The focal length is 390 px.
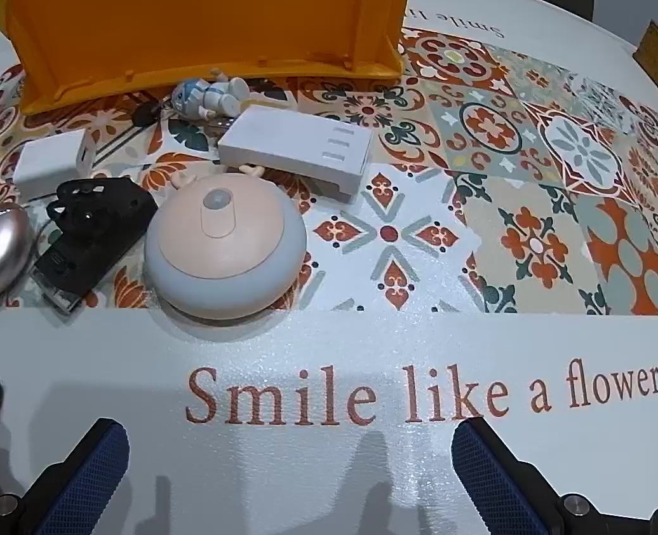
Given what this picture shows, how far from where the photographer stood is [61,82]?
0.219m

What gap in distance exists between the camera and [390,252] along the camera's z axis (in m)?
0.196

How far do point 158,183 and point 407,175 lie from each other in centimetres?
14.3

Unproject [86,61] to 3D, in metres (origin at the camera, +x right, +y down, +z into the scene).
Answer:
(-0.164, -0.153, 0.210)

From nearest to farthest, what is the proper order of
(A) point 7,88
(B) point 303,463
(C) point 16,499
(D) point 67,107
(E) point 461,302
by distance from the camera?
(C) point 16,499 → (B) point 303,463 → (E) point 461,302 → (D) point 67,107 → (A) point 7,88

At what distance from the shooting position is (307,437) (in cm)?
14.9

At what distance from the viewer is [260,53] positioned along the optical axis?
23.9 cm

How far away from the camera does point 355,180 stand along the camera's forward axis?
0.191 metres

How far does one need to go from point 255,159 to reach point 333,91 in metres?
0.103

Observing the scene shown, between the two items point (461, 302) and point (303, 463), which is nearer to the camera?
point (303, 463)

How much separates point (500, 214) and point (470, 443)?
15.9 centimetres

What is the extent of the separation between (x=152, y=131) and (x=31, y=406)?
0.180m

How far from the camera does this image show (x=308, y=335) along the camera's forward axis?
0.170 metres

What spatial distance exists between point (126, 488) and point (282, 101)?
0.794 ft

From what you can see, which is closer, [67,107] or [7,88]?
[67,107]

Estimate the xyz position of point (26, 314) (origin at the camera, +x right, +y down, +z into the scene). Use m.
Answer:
(-0.157, 0.021, 0.159)

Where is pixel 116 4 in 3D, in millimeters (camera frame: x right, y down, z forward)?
(-123, -169, 176)

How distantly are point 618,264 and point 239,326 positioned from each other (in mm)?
245

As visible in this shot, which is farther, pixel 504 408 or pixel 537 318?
pixel 537 318

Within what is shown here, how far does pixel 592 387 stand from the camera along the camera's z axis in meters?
0.171

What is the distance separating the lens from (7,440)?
127mm

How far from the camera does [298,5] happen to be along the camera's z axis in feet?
0.675

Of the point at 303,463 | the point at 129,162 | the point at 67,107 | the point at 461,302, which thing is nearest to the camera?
the point at 303,463
